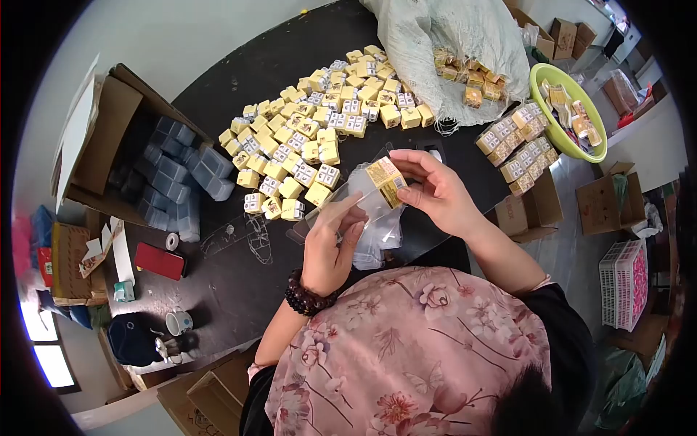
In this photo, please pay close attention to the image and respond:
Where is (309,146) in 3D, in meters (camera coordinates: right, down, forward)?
(-0.103, -0.178, 0.493)

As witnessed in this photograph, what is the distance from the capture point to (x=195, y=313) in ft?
1.730

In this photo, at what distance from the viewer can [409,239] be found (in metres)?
0.479

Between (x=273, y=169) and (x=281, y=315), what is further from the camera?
(x=273, y=169)

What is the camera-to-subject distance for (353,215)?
0.285 metres

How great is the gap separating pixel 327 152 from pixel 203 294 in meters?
0.542

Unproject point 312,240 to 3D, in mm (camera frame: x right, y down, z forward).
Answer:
(-51, 22, 272)

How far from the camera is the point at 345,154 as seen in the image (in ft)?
1.732

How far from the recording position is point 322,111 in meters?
0.503

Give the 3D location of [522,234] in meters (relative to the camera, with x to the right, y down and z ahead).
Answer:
(0.719, 0.049, 0.751)

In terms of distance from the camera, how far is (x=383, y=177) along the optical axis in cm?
26.1

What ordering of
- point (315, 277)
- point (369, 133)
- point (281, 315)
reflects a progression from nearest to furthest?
point (315, 277) < point (281, 315) < point (369, 133)

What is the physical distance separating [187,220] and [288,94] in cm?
46.7

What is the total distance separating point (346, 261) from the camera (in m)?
0.277

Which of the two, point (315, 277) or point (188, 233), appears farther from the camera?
point (188, 233)

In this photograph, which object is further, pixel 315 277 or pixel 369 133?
pixel 369 133

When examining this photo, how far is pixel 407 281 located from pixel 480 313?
10.5 centimetres

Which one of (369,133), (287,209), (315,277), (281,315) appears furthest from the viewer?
(369,133)

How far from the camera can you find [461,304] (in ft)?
0.708

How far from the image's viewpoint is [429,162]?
249mm

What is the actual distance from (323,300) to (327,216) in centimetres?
11.4

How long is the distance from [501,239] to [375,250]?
251 mm

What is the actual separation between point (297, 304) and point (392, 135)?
458 mm
